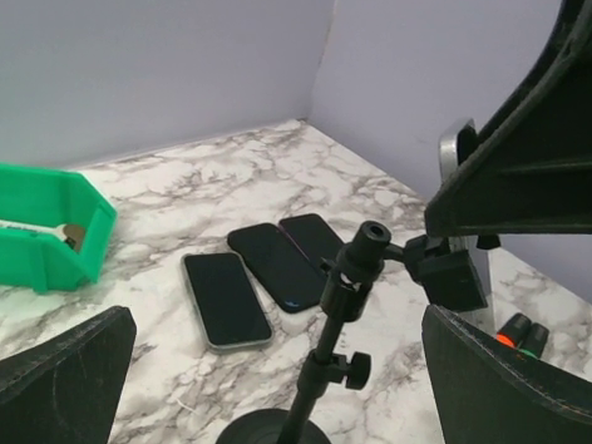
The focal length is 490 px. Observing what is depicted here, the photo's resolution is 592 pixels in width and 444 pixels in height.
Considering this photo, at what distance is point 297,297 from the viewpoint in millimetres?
574

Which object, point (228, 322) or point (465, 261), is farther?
point (228, 322)

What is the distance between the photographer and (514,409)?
0.09 m

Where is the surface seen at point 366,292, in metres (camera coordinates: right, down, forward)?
(0.041, 0.041, 0.284)

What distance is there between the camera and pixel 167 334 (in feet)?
1.65

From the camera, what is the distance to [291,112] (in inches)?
39.72

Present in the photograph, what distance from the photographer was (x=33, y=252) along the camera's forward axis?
0.47m

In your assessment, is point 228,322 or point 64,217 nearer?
point 228,322

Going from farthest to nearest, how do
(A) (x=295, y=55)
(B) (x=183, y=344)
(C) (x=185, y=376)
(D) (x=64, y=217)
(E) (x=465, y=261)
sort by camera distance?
1. (A) (x=295, y=55)
2. (D) (x=64, y=217)
3. (B) (x=183, y=344)
4. (C) (x=185, y=376)
5. (E) (x=465, y=261)

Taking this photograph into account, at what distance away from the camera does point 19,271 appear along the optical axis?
0.49 m

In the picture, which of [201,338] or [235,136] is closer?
[201,338]

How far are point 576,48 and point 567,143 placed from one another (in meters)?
0.03

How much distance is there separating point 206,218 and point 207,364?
0.25 metres

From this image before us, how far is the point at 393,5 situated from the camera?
850 millimetres

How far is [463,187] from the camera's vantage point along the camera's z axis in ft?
0.64

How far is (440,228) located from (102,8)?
587 mm

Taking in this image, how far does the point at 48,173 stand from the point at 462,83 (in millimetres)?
621

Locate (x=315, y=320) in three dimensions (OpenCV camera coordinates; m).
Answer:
(0.022, 0.114, 0.564)

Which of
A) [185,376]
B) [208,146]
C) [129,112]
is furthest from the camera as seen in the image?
[208,146]

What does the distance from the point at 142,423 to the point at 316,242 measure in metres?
0.33

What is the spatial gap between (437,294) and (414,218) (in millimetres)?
599

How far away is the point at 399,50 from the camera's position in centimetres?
86.3

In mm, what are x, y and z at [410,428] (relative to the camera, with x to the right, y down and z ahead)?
(114, 204, 472)
